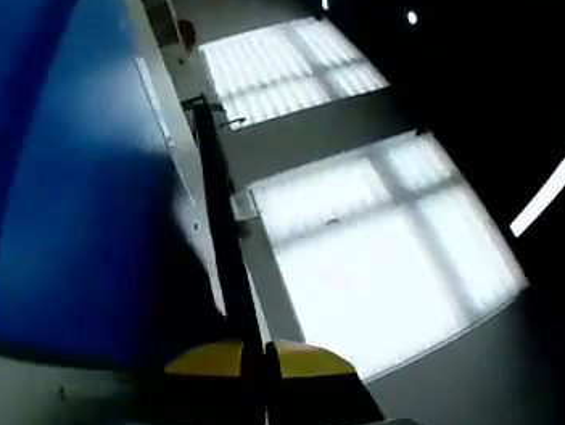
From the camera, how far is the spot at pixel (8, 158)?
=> 7.7 centimetres
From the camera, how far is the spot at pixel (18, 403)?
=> 6.2 centimetres
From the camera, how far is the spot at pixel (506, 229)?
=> 242.1 centimetres
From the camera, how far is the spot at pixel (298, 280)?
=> 243.2 centimetres
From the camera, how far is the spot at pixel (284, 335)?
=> 222.3 centimetres
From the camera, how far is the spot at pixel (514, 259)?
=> 227.0 centimetres
